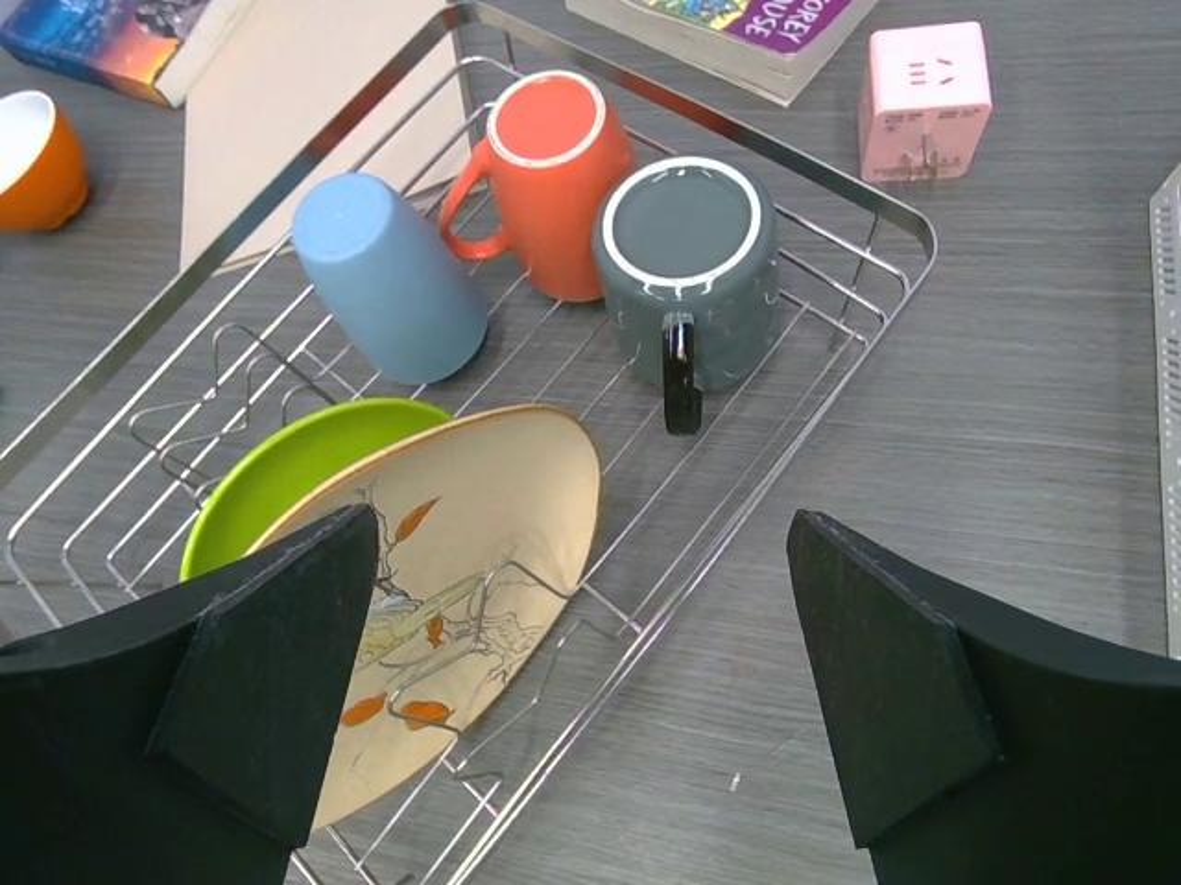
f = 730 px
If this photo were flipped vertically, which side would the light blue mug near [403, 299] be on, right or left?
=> left
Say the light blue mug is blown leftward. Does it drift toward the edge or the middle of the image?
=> the edge
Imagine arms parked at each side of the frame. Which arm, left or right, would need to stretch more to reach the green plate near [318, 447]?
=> right
